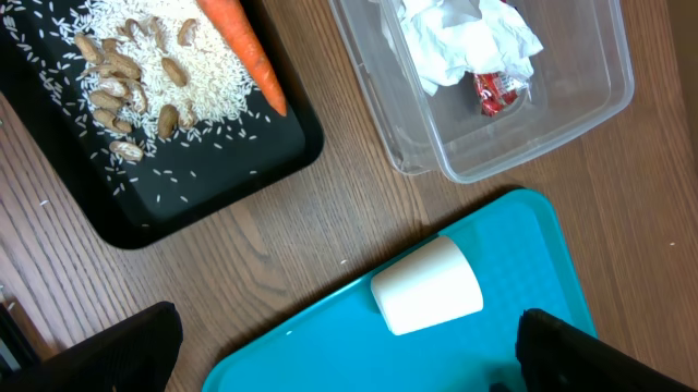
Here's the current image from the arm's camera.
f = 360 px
If the robot shifts sideways to the camera's right, does it go away from or toward the carrot at (236, 38)?
1. toward
2. away from
2. away from
Is the right half of the image free of the part of the black tray at (238, 169)?
1. no
2. yes
2. yes
To hold on to the black tray at (238, 169) for as long as possible while panning, which way should the camera go, right or left?
1. right
2. left
2. left
Would moving the carrot at (236, 38) leftward in the camera view bring it horizontally closer to the white cup at (425, 289)?
1. no
2. yes
1. no
